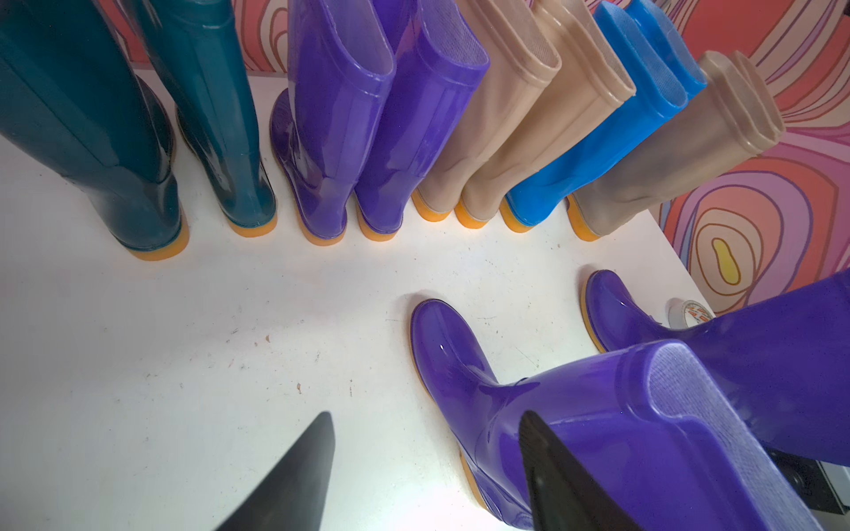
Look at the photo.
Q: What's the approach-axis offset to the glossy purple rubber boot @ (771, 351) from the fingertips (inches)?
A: 6.8 in or so.
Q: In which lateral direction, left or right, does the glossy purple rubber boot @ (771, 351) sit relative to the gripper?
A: Looks like right.
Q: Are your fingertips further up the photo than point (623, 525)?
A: Yes.
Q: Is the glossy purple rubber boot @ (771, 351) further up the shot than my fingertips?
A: Yes.
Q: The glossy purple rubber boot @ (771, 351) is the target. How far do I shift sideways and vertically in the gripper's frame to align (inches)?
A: Move 14.1 in right and 5.1 in down.
